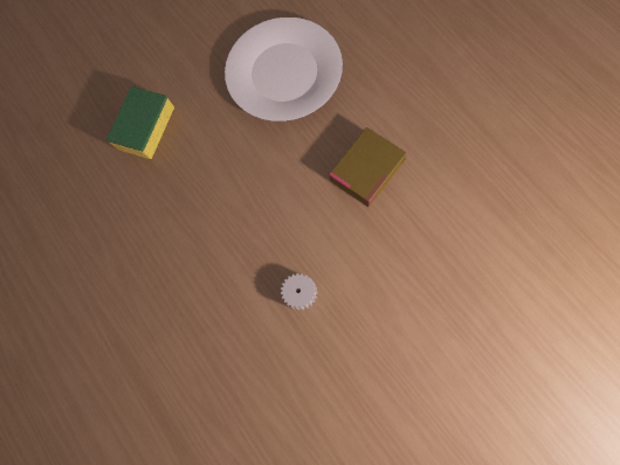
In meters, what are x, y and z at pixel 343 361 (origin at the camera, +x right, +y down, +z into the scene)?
(0.045, 0.173, 0.593)

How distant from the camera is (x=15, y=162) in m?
0.73

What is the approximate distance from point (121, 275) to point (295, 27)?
469 millimetres

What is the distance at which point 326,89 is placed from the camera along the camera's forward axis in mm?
691

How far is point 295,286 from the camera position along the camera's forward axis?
1.983ft

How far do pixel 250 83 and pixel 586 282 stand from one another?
566 millimetres

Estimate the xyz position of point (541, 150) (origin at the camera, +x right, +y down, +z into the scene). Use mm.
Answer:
(334, -119, 643)

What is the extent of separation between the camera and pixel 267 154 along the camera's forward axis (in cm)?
68.6

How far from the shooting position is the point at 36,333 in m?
0.65

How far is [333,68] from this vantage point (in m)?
0.70

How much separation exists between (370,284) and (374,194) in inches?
4.94

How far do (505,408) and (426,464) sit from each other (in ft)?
0.40

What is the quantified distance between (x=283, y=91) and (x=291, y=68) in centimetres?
4.3

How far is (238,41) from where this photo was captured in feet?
2.39

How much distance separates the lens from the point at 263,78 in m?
0.72

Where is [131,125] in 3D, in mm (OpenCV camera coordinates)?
(-267, -160, 686)

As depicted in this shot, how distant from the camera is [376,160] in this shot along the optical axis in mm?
637
